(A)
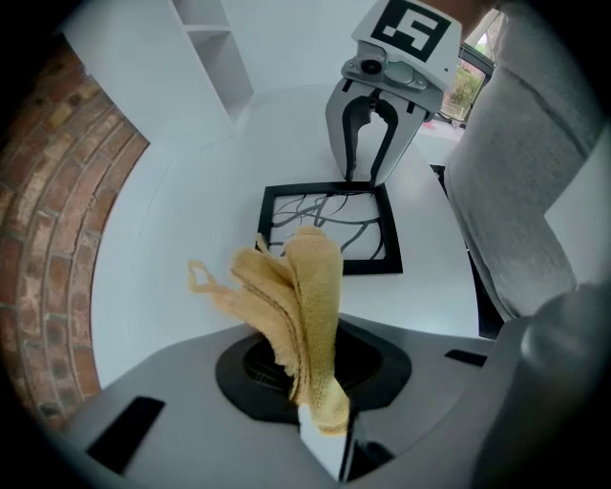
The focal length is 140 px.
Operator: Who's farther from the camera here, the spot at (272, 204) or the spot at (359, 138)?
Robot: spot at (359, 138)
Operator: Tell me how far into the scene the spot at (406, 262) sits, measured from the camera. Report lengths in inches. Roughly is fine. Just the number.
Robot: 5
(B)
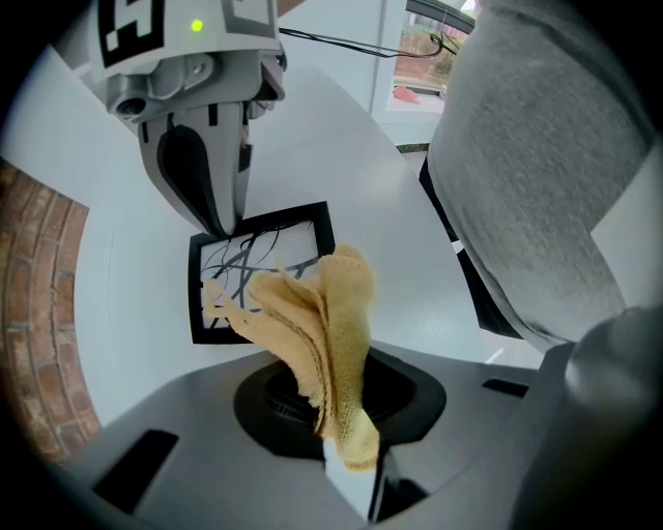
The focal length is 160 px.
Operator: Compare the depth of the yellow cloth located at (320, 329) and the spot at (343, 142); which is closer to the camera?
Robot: yellow cloth located at (320, 329)
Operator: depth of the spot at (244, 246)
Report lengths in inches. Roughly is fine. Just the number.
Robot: 5
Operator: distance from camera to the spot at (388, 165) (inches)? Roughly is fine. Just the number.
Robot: 6
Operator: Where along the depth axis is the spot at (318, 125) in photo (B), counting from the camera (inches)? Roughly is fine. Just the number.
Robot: 7
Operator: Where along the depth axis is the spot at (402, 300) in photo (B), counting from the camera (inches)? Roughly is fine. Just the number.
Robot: 5
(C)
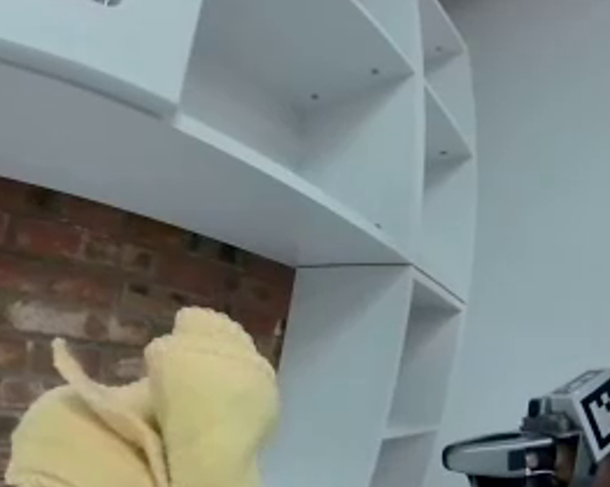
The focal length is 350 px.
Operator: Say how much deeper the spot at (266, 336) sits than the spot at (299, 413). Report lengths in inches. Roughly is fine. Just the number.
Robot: 6
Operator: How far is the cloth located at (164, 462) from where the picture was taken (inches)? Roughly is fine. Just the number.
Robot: 2
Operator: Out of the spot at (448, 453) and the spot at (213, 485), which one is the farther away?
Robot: spot at (448, 453)
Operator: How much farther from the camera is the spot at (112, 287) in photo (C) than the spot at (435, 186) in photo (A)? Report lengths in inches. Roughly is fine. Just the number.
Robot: 13
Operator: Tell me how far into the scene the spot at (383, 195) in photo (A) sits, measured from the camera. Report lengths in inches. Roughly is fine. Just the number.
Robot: 6
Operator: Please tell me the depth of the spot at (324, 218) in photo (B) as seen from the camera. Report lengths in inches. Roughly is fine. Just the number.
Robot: 5
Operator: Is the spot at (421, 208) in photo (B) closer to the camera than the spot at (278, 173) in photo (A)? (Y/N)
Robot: Y
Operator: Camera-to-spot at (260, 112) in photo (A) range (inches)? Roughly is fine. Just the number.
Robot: 12
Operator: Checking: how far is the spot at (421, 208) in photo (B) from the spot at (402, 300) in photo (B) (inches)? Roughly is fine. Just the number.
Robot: 4
